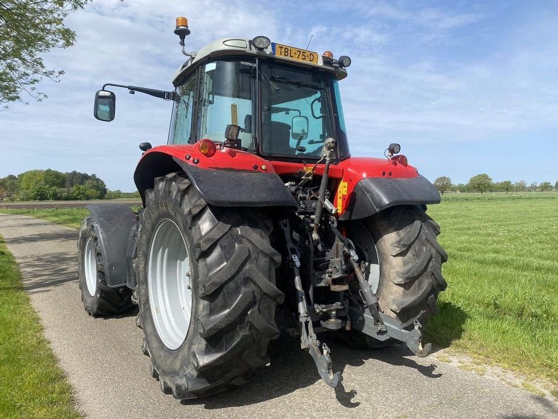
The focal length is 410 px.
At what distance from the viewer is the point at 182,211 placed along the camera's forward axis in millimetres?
2667

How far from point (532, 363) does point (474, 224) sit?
16744mm

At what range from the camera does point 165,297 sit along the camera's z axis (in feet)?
10.9

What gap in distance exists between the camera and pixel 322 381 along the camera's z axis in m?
2.98

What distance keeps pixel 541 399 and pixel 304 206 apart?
2.01 metres

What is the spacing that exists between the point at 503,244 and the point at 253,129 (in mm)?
10034

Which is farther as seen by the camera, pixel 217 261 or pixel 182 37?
pixel 182 37

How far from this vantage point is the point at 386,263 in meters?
3.16

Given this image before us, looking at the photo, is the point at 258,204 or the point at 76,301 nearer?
the point at 258,204

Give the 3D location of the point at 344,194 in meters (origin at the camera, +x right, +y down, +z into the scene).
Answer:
(0.53, -0.12, 3.35)

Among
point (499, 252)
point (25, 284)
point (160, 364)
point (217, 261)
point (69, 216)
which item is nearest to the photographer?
point (217, 261)

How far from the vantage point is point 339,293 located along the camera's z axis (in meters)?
3.10

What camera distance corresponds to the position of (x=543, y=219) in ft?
70.2

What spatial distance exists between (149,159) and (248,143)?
0.87 metres

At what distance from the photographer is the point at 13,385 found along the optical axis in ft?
9.79

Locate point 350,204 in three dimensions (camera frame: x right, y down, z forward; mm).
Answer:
(567, -40, 3283)

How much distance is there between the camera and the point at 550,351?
324 cm

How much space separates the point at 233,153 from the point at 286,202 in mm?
522

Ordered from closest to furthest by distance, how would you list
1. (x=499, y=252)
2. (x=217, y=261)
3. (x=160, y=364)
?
(x=217, y=261)
(x=160, y=364)
(x=499, y=252)

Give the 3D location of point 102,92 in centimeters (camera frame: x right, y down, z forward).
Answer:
(-178, -118, 413)

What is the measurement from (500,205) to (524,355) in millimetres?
43101

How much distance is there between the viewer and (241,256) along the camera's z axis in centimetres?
243

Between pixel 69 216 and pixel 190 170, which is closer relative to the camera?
pixel 190 170
